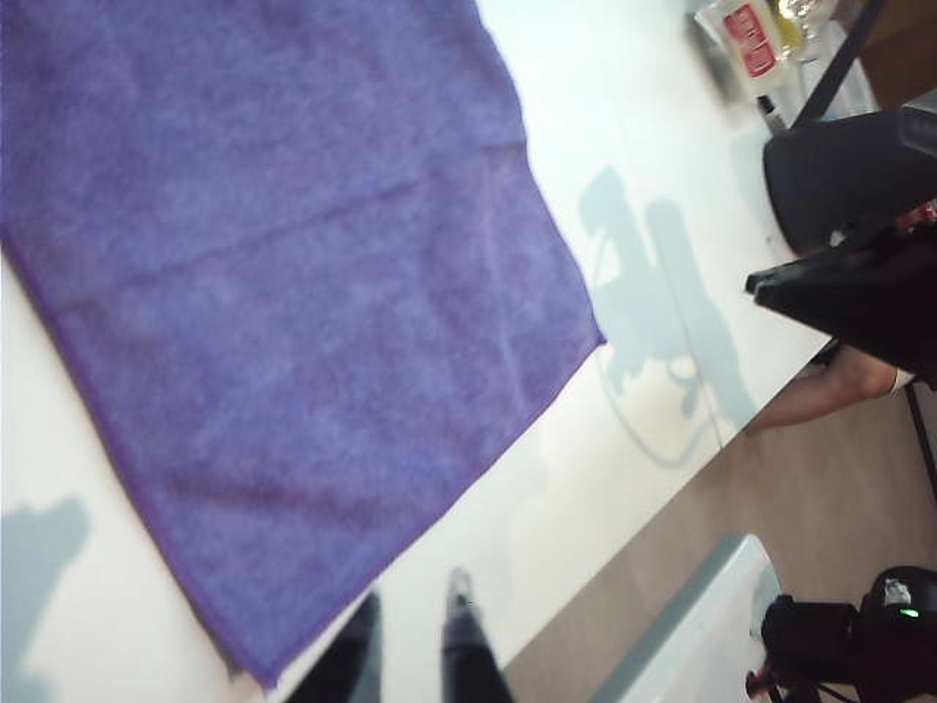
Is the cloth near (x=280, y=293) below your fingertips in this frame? No.
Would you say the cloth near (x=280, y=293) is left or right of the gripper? Left.
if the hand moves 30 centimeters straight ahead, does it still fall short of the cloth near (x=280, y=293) No.
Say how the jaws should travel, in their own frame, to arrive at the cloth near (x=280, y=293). Left by 7.2 centimeters, then down by 2.8 centimeters, then forward by 17.7 centimeters.
